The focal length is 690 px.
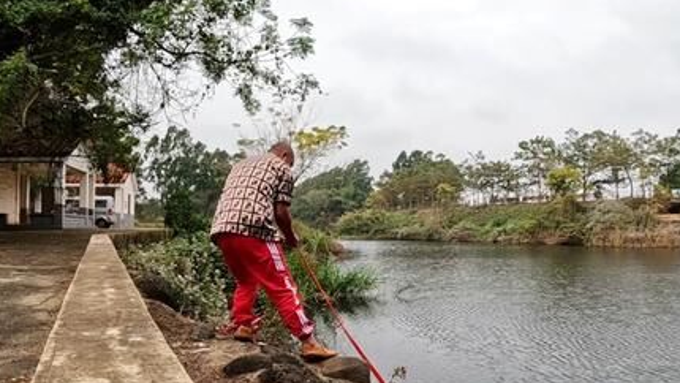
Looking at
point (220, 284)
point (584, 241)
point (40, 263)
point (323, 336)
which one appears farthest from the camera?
point (584, 241)

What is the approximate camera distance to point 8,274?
24.5ft

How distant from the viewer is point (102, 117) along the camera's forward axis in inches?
599

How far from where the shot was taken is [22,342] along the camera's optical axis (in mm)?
4106

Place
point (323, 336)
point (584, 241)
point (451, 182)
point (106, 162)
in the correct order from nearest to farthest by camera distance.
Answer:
point (323, 336)
point (106, 162)
point (584, 241)
point (451, 182)

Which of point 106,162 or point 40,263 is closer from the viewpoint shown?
point 40,263

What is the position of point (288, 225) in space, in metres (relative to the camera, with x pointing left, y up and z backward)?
(0.36, -0.24, -4.95)

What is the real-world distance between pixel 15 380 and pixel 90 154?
14.9 meters

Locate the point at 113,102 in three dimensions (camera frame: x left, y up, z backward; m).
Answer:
(4.82, 1.90, -15.26)

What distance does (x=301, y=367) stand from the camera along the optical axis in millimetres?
4087

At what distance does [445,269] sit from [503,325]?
13611 mm

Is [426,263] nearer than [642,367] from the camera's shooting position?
No

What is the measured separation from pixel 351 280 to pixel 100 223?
41.4ft

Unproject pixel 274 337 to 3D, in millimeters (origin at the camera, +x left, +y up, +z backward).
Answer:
(837, -1878, -8870)

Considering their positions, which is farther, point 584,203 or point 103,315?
point 584,203

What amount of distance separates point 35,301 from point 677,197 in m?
51.9

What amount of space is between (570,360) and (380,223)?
59.3m

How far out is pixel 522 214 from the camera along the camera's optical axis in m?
56.0

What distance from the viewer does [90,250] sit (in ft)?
28.5

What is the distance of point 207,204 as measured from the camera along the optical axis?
47373mm

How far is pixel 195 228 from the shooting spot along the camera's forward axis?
1739 centimetres

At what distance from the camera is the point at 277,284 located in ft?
15.9

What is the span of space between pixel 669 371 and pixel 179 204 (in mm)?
12271
